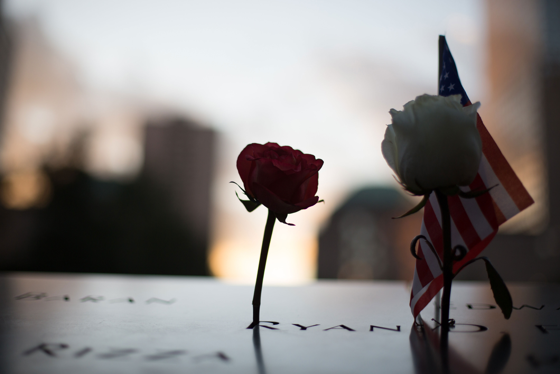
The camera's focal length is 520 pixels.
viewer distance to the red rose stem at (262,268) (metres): 0.331
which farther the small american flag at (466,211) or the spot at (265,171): small american flag at (466,211)
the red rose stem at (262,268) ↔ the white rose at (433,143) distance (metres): 0.130
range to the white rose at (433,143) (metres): 0.290
